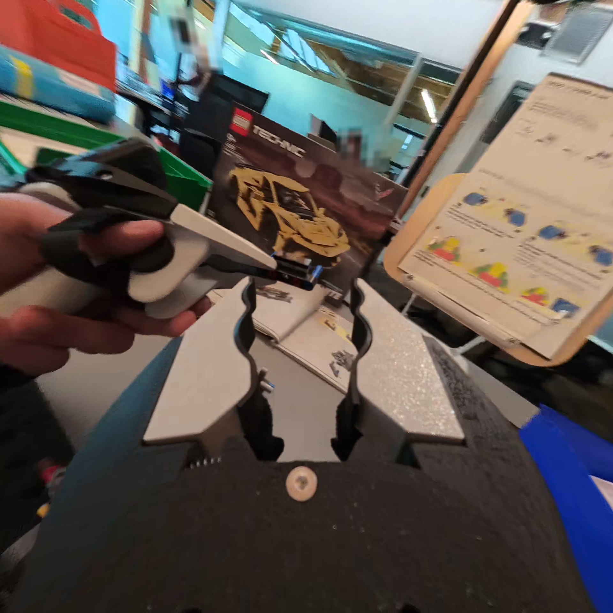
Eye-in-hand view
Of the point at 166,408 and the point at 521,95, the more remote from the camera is the point at 521,95.
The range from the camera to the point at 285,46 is 4227 millimetres.
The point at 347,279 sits 536 millimetres from the camera.
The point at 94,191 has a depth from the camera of 140 millimetres.
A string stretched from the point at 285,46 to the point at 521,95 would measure 3613 millimetres.
